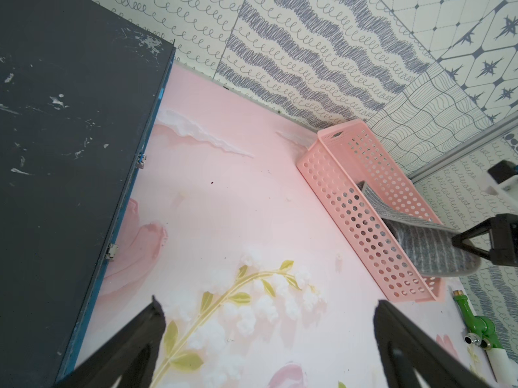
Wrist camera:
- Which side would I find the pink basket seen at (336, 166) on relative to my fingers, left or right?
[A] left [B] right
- B
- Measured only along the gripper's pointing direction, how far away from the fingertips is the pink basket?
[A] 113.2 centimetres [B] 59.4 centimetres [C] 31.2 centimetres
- C
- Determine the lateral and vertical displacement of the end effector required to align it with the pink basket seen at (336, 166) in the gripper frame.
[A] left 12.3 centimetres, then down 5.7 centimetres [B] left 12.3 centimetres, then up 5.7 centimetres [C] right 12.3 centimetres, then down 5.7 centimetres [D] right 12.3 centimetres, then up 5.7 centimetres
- C
